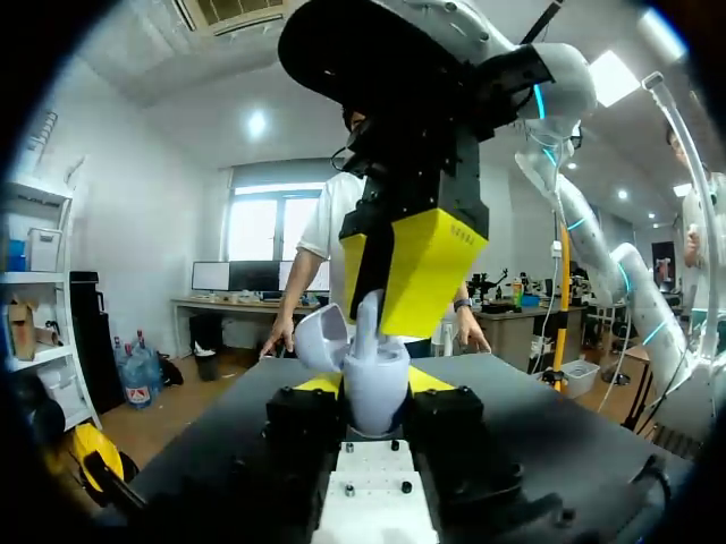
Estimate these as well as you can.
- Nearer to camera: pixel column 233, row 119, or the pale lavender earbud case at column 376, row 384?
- the pale lavender earbud case at column 376, row 384
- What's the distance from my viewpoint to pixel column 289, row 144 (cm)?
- about 240.9 cm
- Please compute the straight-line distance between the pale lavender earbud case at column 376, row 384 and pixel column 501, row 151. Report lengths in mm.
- about 3311 mm
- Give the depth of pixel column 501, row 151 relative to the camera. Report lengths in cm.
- about 242.9 cm
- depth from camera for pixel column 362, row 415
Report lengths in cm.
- about 8.1 cm
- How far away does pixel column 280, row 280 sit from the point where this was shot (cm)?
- about 243.1 cm
